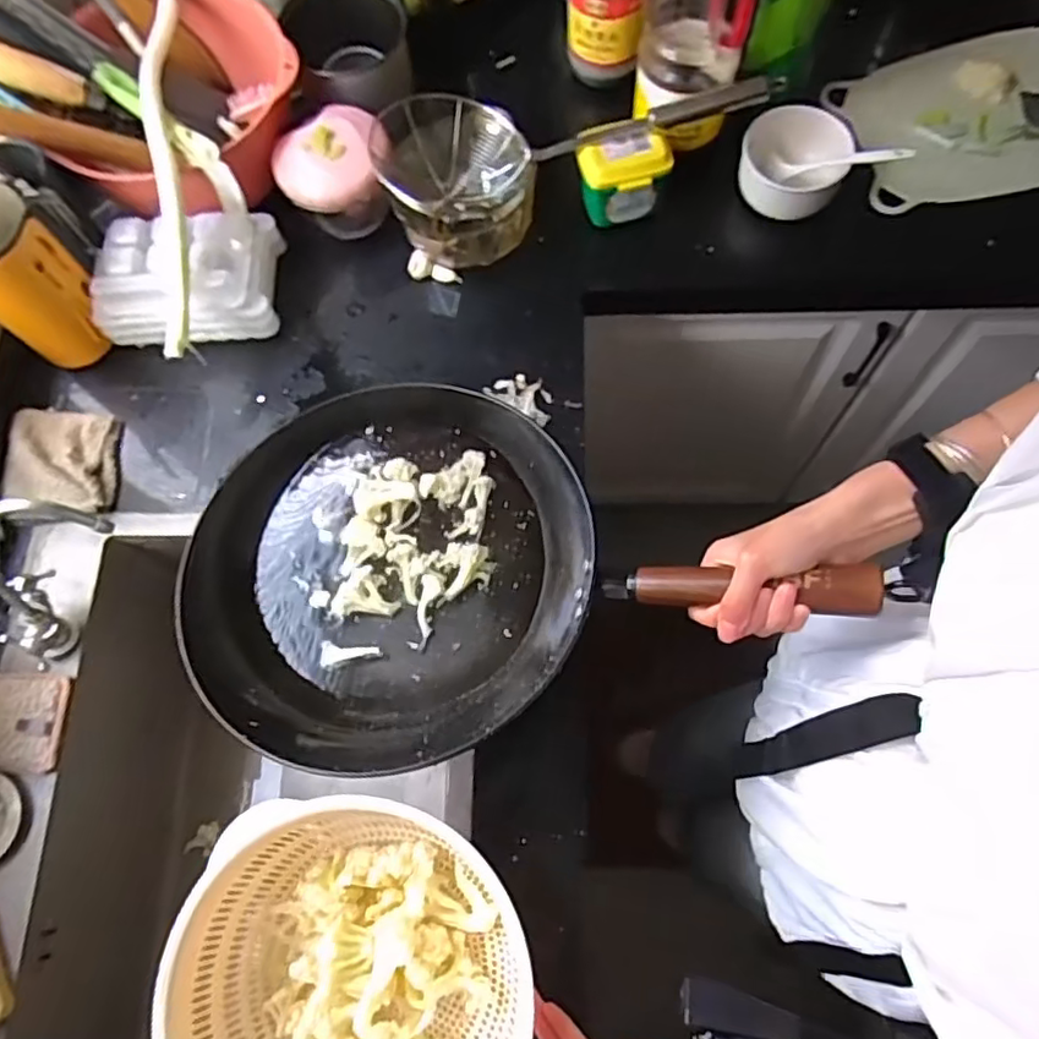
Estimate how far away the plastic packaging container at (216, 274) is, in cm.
73.9
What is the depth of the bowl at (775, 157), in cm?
77.7
